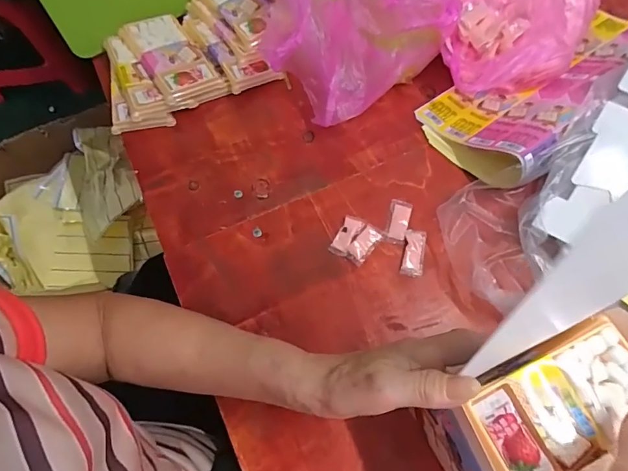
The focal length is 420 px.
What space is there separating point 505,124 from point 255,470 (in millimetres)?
479

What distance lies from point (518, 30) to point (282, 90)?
332 mm

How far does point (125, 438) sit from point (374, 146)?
1.386ft

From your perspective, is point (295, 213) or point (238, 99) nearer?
point (295, 213)

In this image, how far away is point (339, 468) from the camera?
400 mm

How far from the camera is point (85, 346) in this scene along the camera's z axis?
1.106 feet

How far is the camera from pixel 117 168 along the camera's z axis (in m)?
0.976

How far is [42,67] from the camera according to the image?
1.351 metres

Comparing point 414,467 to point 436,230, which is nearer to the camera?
point 414,467

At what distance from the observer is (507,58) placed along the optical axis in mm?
519

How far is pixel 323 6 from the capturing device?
1.830 feet

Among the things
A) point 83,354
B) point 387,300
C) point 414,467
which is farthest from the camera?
point 387,300

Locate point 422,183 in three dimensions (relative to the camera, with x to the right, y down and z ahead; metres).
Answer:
(0.136, -0.064, 0.526)

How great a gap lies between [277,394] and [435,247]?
0.872ft

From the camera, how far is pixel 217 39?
1.919 ft

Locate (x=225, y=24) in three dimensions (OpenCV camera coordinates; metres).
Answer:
(-0.119, -0.284, 0.572)

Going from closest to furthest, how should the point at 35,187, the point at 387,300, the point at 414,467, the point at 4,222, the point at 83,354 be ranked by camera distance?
the point at 83,354 → the point at 414,467 → the point at 387,300 → the point at 4,222 → the point at 35,187

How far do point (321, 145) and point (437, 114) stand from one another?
16.3cm

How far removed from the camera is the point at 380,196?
1.692ft

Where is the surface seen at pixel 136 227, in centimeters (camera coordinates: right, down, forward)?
(-41.6, -1.8, 99.2)

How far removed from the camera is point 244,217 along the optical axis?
0.506 m

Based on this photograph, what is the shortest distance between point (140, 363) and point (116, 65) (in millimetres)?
408

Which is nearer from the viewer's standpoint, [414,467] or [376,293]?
[414,467]
